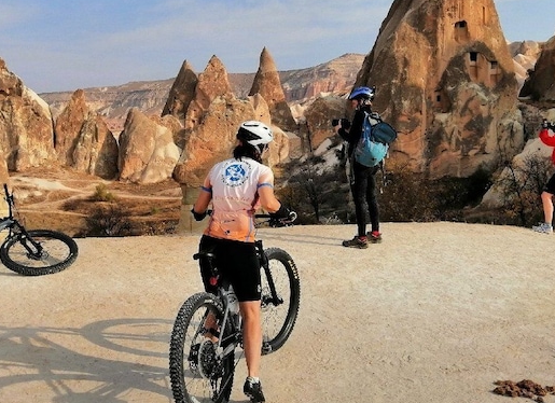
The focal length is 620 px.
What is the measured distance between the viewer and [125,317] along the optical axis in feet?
16.5

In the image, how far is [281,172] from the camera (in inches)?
1033

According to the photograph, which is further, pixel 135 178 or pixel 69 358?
pixel 135 178

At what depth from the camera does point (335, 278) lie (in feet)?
19.6

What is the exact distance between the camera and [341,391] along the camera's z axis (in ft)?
12.3

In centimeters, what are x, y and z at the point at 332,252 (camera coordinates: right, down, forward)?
(59, 55, 678)

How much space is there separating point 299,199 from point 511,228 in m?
12.0

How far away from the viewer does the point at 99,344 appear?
14.8 ft

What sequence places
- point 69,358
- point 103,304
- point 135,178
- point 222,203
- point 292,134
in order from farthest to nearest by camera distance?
1. point 292,134
2. point 135,178
3. point 103,304
4. point 69,358
5. point 222,203

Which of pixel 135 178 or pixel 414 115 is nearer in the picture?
pixel 414 115

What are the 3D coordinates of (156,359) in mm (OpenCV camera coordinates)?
(-819, 1066, 4275)

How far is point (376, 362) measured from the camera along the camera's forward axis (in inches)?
164

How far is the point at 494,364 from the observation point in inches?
162

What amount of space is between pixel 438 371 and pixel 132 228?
17.1 meters

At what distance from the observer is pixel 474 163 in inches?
833

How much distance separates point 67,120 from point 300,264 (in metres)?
31.7

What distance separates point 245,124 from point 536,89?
26.8 m

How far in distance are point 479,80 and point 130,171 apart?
761 inches

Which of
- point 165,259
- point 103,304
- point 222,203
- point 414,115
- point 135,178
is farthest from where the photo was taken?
point 135,178

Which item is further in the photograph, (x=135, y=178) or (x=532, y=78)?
(x=135, y=178)

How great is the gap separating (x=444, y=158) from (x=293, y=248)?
602 inches

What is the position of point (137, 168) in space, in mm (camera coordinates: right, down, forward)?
(-7608, -1785, 33628)

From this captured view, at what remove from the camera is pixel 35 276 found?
5.97m
